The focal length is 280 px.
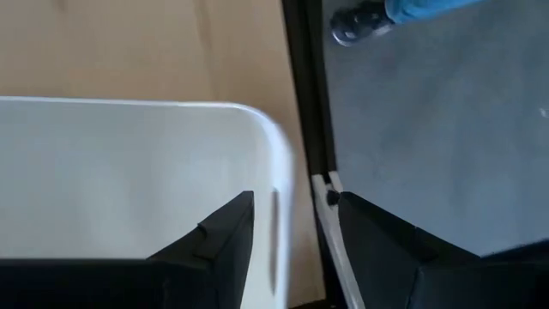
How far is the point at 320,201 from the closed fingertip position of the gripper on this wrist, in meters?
0.10

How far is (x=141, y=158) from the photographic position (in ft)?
0.59

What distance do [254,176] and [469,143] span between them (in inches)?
33.34

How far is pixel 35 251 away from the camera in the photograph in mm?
185

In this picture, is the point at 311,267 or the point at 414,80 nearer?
the point at 311,267

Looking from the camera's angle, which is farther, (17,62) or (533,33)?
(533,33)

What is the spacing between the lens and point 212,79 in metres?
0.17

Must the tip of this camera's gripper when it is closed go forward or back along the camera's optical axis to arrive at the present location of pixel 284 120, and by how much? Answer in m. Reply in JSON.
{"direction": "forward", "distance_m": 0.079}

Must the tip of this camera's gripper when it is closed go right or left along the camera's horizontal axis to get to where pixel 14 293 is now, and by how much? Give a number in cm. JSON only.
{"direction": "left", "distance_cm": 4.2}

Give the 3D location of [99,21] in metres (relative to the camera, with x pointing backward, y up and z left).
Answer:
(-0.157, 0.077, 0.102)

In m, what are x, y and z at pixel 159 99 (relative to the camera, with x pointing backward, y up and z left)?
(-0.173, 0.036, 0.073)

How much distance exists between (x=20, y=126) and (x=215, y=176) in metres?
0.12

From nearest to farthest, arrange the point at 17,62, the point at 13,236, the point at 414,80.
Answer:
the point at 17,62 < the point at 13,236 < the point at 414,80

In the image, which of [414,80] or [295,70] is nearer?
[295,70]

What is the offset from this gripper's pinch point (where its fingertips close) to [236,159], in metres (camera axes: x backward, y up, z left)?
(-0.080, 0.018, 0.038)

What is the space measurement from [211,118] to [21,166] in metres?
0.12

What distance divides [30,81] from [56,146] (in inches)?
1.54

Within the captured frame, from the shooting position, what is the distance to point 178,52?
168 millimetres

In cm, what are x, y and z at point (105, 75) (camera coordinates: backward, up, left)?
(-16.5, 4.9, 10.2)

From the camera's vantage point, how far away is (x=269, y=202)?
195 millimetres

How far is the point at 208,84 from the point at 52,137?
0.332ft

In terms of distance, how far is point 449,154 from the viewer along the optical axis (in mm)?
805

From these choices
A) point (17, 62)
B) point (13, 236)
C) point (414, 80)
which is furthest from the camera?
point (414, 80)

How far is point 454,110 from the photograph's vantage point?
2.542 feet

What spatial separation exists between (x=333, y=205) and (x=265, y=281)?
3.08 inches

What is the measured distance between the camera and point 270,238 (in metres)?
0.20

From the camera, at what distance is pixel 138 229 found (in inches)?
7.57
